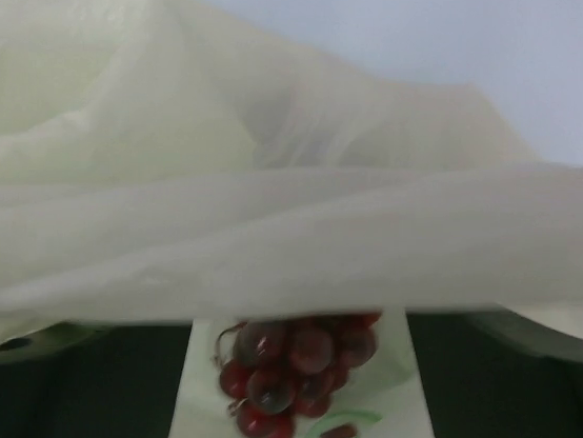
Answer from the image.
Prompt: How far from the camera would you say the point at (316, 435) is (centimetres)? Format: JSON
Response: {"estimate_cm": 23.2}

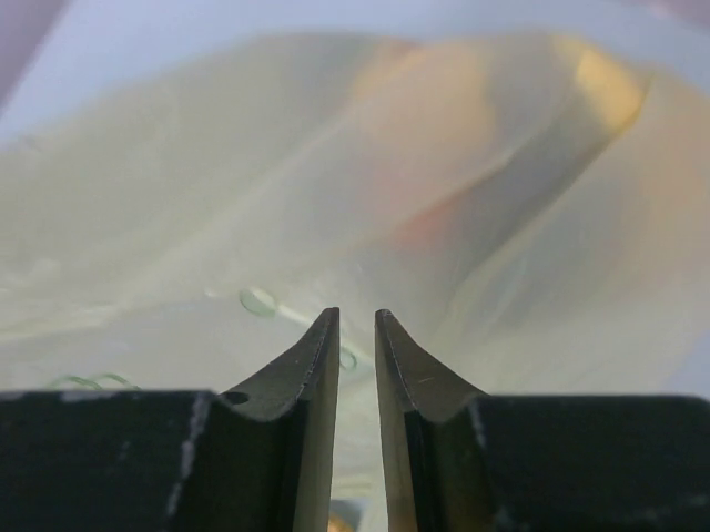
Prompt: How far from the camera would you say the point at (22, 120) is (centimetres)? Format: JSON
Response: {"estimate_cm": 49.9}

